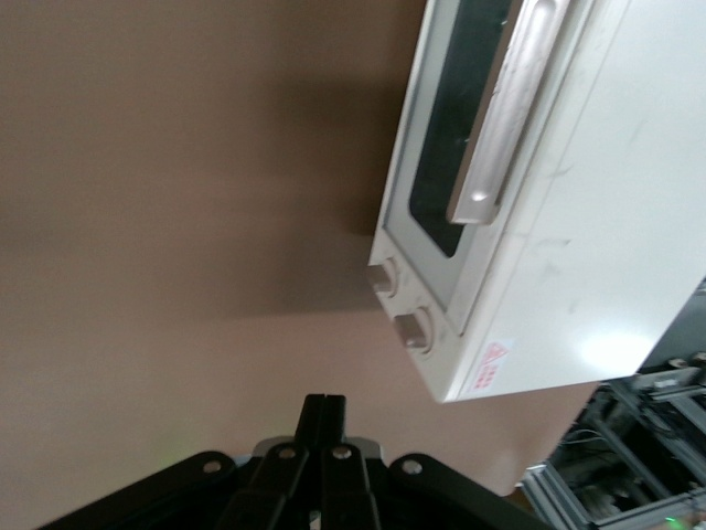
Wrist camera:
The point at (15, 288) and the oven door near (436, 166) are 38 cm apart.
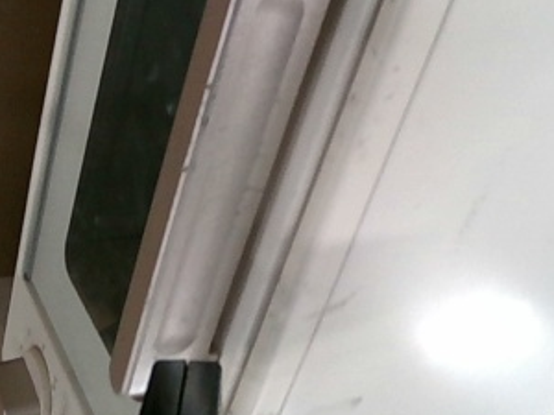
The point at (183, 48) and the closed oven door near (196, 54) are 9 cm apart.
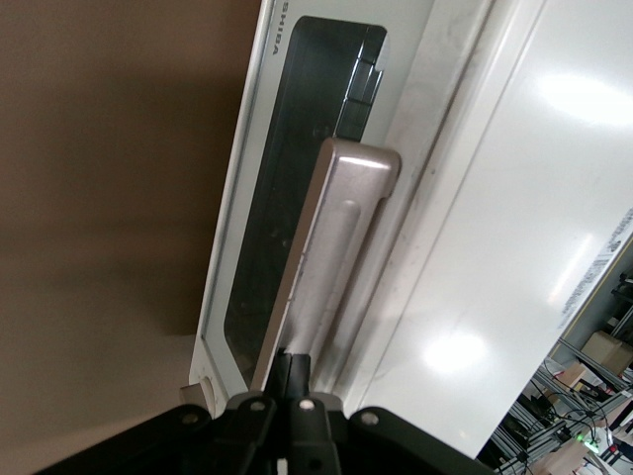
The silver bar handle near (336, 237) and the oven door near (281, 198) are 9 cm apart.
